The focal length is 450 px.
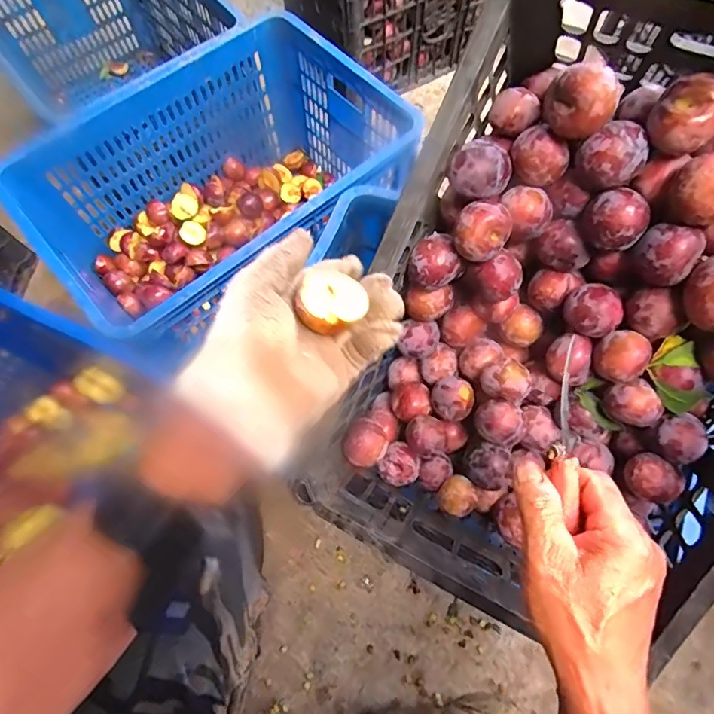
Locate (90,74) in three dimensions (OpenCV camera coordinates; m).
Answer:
(-0.675, -0.713, 1.149)

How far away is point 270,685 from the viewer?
66.8 cm

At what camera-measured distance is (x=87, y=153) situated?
71.7 cm

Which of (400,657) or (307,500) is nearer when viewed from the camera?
(307,500)

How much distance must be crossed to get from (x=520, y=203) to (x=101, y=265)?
29.05 inches

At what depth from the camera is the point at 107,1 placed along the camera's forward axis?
3.505ft

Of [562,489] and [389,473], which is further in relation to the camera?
[389,473]

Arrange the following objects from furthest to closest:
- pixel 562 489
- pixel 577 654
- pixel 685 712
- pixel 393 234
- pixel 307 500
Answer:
1. pixel 685 712
2. pixel 307 500
3. pixel 393 234
4. pixel 562 489
5. pixel 577 654

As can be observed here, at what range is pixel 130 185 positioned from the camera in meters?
0.819

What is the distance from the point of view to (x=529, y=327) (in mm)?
501

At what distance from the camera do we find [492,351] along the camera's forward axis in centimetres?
50.8

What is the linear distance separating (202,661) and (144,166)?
0.791m

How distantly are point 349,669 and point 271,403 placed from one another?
0.599m

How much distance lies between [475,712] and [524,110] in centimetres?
74.6

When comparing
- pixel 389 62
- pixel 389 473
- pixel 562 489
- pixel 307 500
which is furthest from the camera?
pixel 389 62

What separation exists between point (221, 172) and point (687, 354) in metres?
0.849

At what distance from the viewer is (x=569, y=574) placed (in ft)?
0.831

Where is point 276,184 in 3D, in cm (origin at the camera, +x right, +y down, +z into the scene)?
(-16.4, -35.4, 93.1)

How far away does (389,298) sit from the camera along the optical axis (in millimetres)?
328

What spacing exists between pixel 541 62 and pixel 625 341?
0.271m

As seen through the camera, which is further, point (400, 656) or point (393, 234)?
point (400, 656)

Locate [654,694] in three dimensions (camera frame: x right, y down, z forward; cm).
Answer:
(45.1, 51.1, 68.8)

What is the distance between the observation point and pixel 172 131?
2.646 ft
